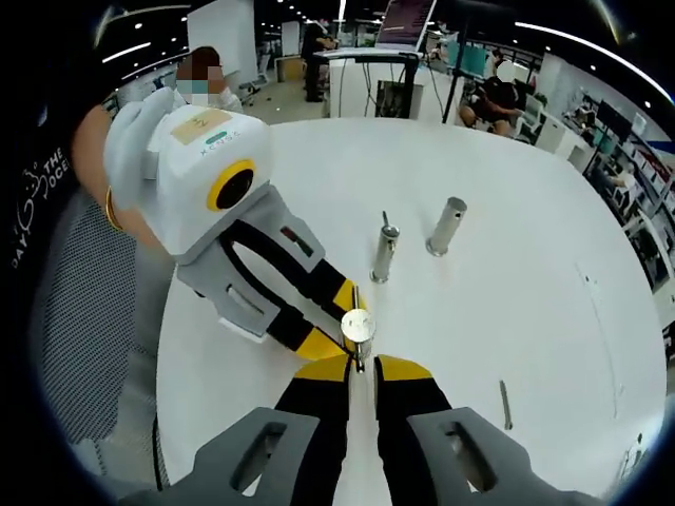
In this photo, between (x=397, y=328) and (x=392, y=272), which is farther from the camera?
(x=392, y=272)

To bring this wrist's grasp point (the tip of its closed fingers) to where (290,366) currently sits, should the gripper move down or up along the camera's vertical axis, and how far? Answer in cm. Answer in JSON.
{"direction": "down", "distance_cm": 2.6}

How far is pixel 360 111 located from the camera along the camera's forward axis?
5.429ft

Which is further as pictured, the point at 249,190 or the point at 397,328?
the point at 397,328

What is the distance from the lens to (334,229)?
0.802 feet

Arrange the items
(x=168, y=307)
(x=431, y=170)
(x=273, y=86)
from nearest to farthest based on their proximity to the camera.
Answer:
(x=168, y=307), (x=431, y=170), (x=273, y=86)

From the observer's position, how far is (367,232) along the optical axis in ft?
0.798

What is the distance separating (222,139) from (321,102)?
352.1cm

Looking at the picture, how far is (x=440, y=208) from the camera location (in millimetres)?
272

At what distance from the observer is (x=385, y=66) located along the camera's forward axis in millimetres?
1313

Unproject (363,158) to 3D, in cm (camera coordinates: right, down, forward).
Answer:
(1.9, -15.9, 33.5)

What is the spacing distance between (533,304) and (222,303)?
11.69 inches

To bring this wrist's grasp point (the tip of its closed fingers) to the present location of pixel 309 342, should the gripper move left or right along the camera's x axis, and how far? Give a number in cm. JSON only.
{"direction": "left", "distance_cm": 3.0}

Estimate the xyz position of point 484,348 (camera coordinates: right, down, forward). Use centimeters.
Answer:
(12.3, 8.4, 16.8)

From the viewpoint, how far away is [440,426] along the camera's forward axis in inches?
1.84

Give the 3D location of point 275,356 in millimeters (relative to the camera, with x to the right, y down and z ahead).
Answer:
(-63, 82, 164)

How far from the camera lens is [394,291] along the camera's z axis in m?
0.203

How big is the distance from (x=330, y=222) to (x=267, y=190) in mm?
122

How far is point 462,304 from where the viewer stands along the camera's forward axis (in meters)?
0.195

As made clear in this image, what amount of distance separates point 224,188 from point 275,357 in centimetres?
14.2

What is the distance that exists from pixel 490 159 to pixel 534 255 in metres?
0.259

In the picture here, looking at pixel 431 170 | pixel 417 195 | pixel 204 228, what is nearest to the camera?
pixel 204 228

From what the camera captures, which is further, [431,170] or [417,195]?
[431,170]

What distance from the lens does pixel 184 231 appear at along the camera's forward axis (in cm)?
7.5

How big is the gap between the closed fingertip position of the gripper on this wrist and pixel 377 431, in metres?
0.073

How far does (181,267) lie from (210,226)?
3.4cm

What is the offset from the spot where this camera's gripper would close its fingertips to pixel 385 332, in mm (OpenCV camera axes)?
(24, 2, 55)
